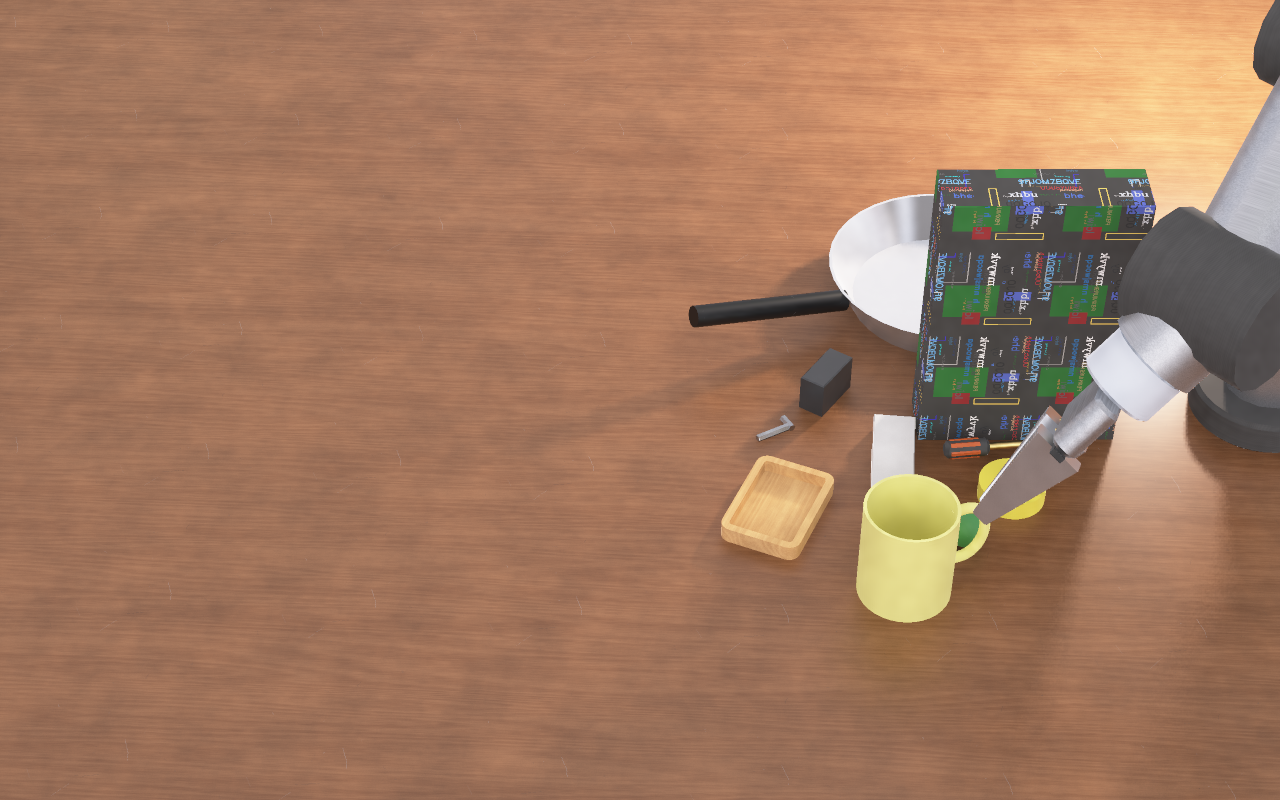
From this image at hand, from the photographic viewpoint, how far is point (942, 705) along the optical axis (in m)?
2.03

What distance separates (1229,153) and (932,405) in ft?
2.02

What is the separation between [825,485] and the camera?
2210mm

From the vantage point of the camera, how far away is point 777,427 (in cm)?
228.4

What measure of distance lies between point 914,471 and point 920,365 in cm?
10.2

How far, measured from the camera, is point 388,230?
8.293 feet

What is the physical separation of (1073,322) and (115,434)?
0.93 meters

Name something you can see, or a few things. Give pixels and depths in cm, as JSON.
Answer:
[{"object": "hex key", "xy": [776, 430], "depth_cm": 228.1}, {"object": "block", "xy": [892, 446], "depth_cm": 224.3}]

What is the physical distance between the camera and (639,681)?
2.05m

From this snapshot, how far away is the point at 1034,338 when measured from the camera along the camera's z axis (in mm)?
2194

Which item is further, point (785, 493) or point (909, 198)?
point (909, 198)

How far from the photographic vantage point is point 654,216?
2.55 metres

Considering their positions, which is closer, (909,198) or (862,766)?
(862,766)

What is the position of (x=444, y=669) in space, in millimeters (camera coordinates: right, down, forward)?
(-172, 237, 2056)

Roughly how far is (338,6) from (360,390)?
0.71 metres

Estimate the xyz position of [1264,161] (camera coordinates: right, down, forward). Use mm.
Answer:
(515, -197, 1930)

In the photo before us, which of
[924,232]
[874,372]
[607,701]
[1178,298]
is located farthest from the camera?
[924,232]

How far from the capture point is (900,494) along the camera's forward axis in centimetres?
210.9
